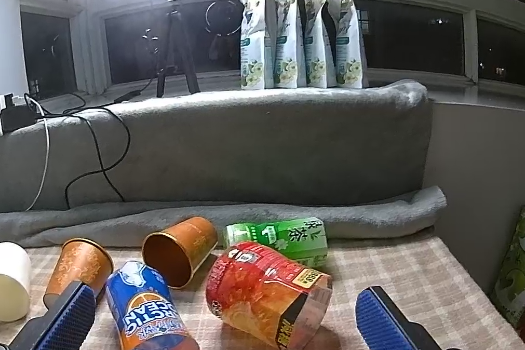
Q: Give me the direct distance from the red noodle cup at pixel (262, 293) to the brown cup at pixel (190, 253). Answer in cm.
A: 12.2 cm.
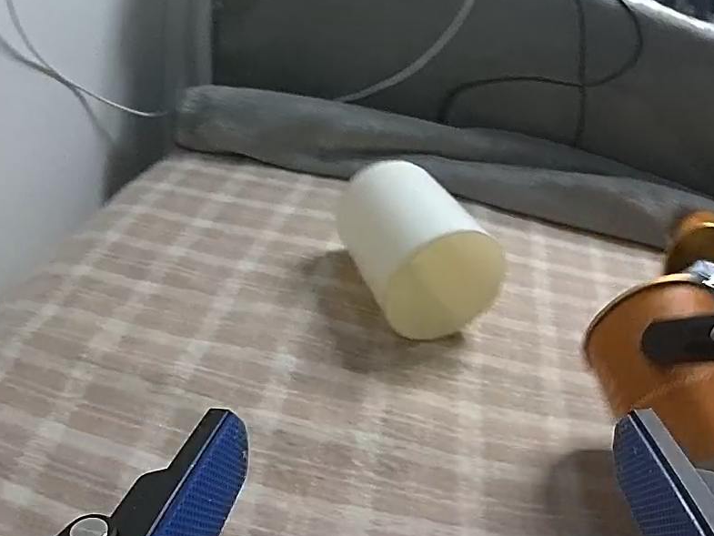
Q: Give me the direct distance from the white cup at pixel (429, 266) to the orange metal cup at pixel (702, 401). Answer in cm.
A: 14.9 cm.
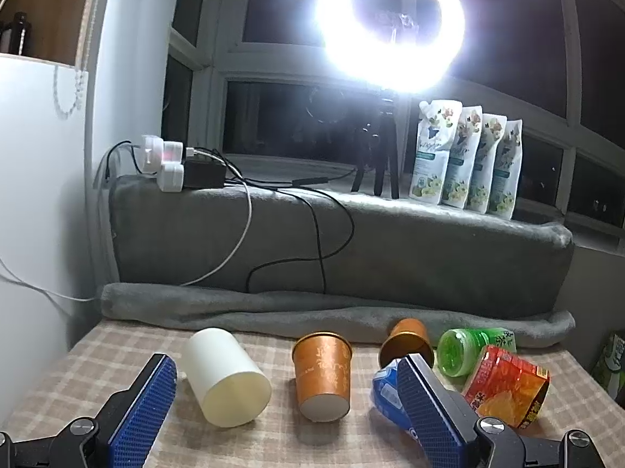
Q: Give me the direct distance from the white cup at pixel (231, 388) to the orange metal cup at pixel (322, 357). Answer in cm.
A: 10.5 cm.
